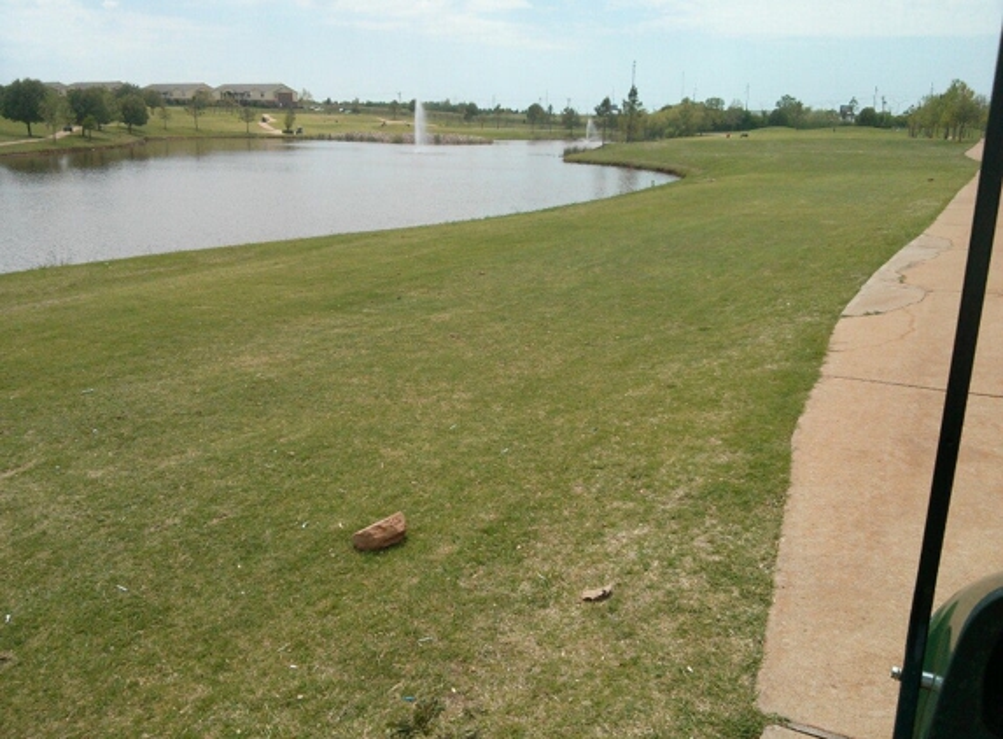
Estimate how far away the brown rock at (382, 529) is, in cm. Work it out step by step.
Endpoints: (353, 547), (407, 522)
Actual span: about 31.3 cm
Span in the image = sqrt((407 - 353)^2 + (547 - 522)^2) = 60 px
Focal length: about 820 px
Depth = focal length * actual span / span in the image = 820 * 31.3 / 60 = 427.8 cm
